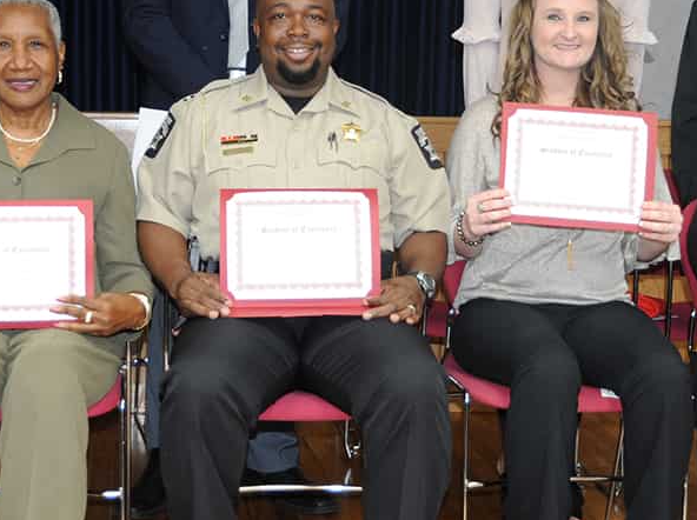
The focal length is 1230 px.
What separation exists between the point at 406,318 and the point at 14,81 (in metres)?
1.11

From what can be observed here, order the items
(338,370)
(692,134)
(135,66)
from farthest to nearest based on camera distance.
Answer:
(135,66), (692,134), (338,370)

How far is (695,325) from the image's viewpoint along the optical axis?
12.8 ft

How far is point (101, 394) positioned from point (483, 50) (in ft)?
5.42

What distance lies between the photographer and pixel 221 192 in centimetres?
288

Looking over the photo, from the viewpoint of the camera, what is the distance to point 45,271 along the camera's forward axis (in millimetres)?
2797

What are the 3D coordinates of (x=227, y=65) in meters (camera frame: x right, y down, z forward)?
(-0.37, -0.60, 3.73)

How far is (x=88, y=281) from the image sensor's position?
9.27 ft

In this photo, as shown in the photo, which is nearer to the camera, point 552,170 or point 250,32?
point 552,170

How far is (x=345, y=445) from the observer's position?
4.39 m

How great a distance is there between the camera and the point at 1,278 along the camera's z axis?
109 inches

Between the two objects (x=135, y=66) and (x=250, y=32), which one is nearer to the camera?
(x=250, y=32)

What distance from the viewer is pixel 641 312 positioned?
323 centimetres

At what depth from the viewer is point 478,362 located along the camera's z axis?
3133 mm

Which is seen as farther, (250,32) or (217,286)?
(250,32)

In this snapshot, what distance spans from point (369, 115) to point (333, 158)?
16cm

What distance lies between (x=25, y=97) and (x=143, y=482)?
1.38 metres

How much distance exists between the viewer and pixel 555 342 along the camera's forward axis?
301 centimetres

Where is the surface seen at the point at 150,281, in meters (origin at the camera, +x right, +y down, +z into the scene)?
(-0.50, 0.05, 3.06)

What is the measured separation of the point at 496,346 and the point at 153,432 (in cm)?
132

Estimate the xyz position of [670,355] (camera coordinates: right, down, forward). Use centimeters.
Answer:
(77, 23, 300)

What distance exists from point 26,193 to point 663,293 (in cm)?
288

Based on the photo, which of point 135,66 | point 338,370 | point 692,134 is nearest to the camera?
point 338,370
